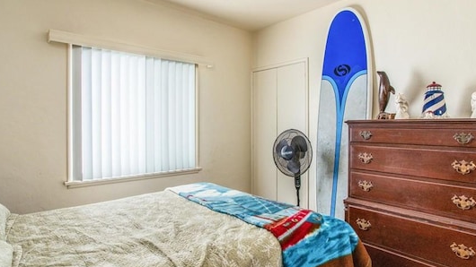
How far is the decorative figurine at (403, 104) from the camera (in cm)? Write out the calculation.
Opposite edges: (401, 93), (401, 119)
Physical size ≈ 20.1 cm
Size in the image = 119 - 93 = 26 px
Focal length ≈ 280 px
Depth = focal length · physical size / size in the image = 280 · 20.1 / 26 = 216.5 cm
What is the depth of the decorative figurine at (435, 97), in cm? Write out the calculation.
Opposite edges: (434, 81), (434, 117)
Physical size ≈ 25.8 cm
Size in the image = 117 - 81 = 36 px
Depth = focal length · physical size / size in the image = 280 · 25.8 / 36 = 200.7 cm
